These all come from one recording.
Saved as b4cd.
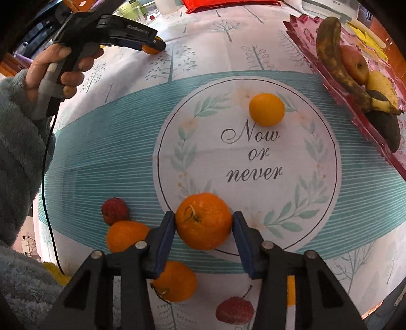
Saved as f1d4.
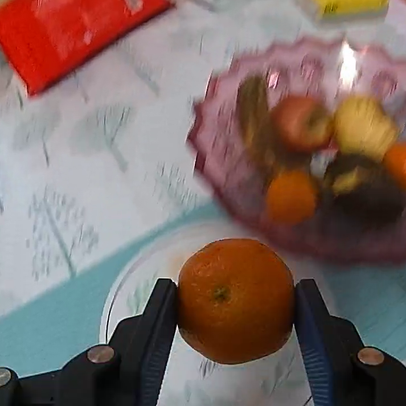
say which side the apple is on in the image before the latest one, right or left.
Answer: left
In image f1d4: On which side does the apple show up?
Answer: right
